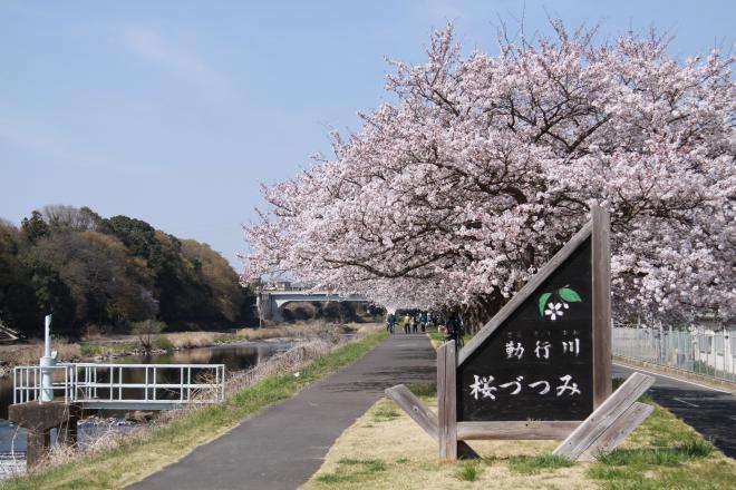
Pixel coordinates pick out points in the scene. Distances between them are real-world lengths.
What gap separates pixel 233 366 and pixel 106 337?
3128 centimetres

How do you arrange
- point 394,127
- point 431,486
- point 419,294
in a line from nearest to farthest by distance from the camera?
point 431,486, point 394,127, point 419,294

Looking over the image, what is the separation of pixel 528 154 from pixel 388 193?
279cm

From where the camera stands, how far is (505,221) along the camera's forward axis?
15906mm

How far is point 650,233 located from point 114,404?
15387mm

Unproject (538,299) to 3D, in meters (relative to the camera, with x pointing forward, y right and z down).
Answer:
(9.96, 1.97, 0.63)

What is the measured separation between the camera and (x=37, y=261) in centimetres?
6631

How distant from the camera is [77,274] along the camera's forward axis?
7400cm

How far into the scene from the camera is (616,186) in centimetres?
1481

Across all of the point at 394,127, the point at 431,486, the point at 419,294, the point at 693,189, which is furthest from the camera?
the point at 419,294

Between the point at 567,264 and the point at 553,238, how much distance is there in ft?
24.7

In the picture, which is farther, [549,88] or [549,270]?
[549,88]

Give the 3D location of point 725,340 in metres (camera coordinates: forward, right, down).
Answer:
(23.75, 9.90, 2.64)

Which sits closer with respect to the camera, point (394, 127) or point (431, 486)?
point (431, 486)

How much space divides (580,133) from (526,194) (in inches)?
101

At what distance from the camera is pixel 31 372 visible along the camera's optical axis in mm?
40250

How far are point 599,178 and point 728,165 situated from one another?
252 cm

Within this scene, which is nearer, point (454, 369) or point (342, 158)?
point (454, 369)

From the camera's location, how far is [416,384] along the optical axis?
19.8m

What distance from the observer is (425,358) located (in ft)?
109

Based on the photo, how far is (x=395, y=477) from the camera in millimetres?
9133

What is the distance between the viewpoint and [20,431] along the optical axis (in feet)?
75.0

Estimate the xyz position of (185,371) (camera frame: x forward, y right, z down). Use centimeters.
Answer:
(4125, -877, 609)
